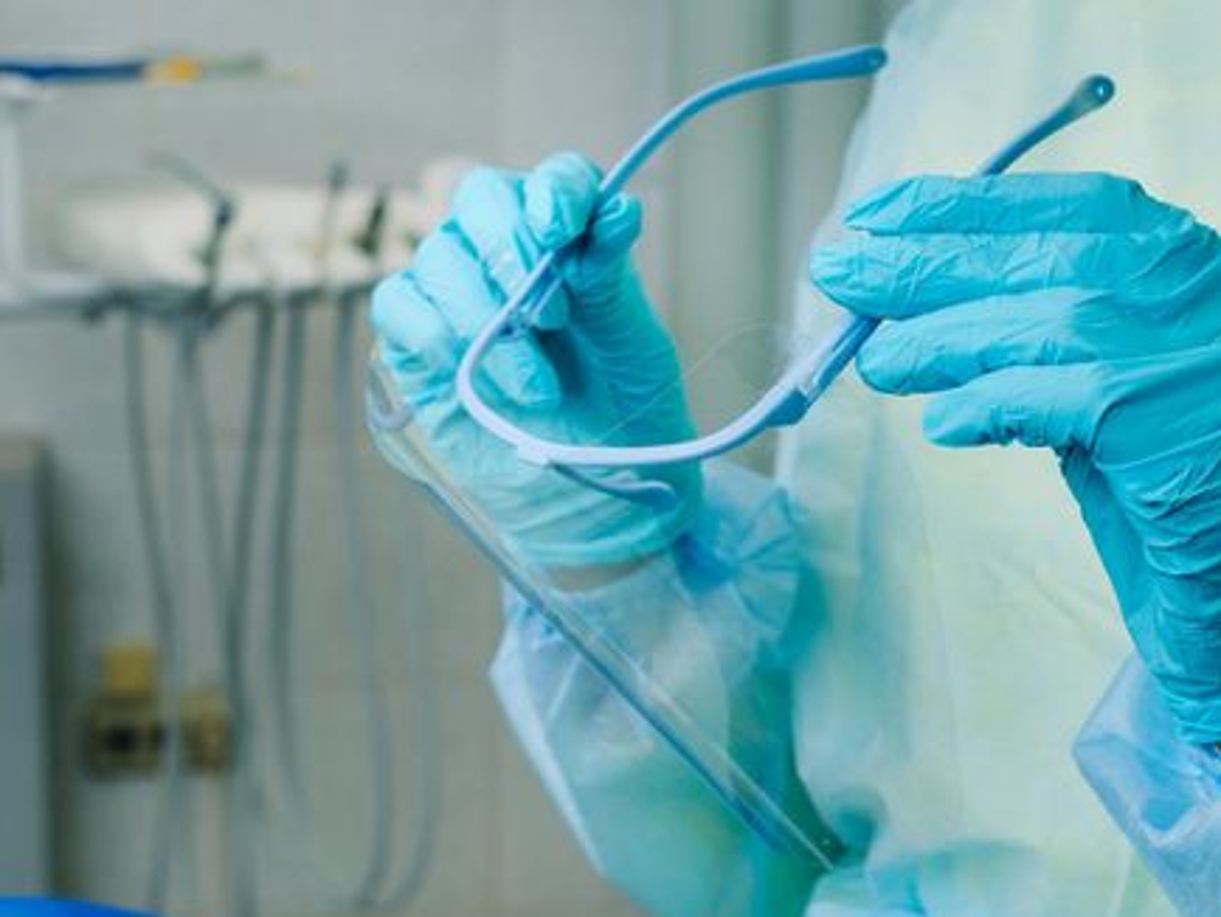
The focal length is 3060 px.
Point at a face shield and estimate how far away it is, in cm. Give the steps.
Pixel: (656, 482)
Edge pixels: (651, 735), (713, 88)
Apparent span = √((713 - 651)² + (735 - 88)²) = 650 px
Actual span ≈ 18.4 cm
Depth = focal length · actual span / apparent span = 3060 · 18.4 / 650 = 86.6 cm
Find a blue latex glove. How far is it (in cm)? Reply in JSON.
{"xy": [1129, 412], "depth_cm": 73.4}
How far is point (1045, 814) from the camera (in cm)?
84.5
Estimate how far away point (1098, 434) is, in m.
0.736
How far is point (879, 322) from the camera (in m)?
0.771
